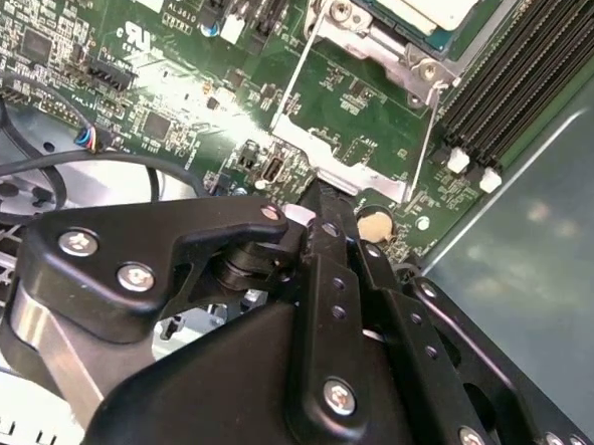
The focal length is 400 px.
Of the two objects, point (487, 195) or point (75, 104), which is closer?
point (75, 104)

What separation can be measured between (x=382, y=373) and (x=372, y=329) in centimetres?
1.8

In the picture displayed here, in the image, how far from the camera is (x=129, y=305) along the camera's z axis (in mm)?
65

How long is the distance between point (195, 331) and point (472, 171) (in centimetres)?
14.1

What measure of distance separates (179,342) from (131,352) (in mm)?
91

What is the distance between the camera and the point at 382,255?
13.1cm

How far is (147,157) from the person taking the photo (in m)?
0.194

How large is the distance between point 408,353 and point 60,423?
0.181 m

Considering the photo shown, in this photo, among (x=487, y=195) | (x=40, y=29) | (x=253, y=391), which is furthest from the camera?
(x=487, y=195)

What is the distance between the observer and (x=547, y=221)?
0.170 metres

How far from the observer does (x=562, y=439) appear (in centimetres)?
8.1

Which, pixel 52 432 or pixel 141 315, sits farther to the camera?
pixel 52 432

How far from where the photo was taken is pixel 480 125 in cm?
18.7

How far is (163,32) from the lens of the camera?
0.171 m

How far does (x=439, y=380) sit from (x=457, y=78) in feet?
0.470

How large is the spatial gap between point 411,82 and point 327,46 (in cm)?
4.1

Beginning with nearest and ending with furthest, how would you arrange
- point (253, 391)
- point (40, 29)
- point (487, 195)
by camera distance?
1. point (253, 391)
2. point (40, 29)
3. point (487, 195)

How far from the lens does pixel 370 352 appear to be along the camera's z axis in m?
0.086

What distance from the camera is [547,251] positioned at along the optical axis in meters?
0.163

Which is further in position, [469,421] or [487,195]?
[487,195]

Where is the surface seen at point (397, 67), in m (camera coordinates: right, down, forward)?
(0.044, -0.067, 0.173)

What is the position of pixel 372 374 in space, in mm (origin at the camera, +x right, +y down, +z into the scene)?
(15, 31, 80)

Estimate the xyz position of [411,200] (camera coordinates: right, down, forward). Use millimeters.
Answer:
(61, -12, 213)
